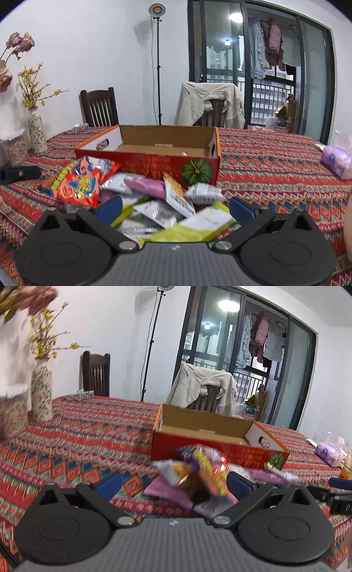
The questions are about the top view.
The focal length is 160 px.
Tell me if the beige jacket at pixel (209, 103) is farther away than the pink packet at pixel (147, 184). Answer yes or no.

yes

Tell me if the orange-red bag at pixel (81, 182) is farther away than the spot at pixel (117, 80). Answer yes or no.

no

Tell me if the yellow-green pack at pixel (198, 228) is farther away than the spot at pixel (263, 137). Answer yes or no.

no

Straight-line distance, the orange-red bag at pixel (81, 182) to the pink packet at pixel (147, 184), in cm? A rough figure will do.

11 cm

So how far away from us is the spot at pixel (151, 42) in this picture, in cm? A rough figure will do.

164 cm

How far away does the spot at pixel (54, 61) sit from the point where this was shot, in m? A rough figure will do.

0.60 m

